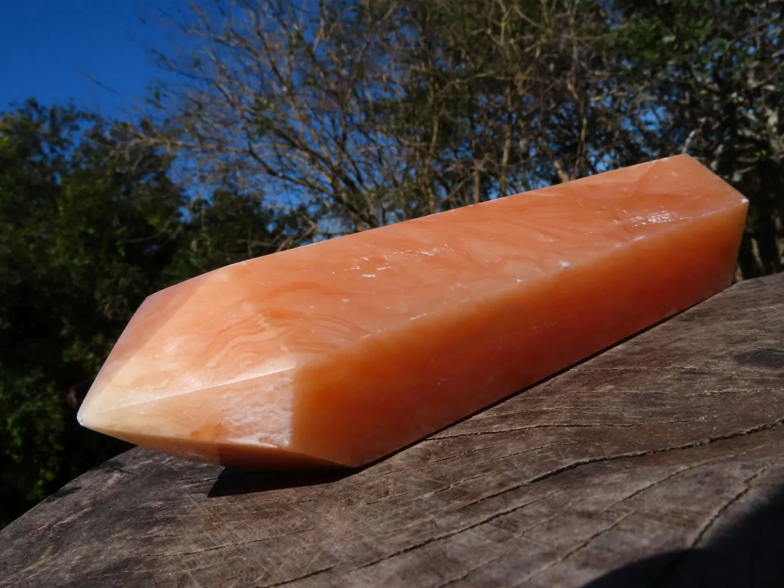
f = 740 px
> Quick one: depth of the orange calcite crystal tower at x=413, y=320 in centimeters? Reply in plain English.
The range from the camera to the orange calcite crystal tower at x=413, y=320 is 14.9cm.
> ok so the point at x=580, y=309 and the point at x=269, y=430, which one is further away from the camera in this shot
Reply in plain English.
Comparing the point at x=269, y=430 and the point at x=580, y=309, the more distant object is the point at x=580, y=309.
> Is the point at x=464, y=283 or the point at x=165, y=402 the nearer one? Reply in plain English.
Comparing the point at x=464, y=283 and the point at x=165, y=402, the smaller distance from the camera belongs to the point at x=165, y=402.
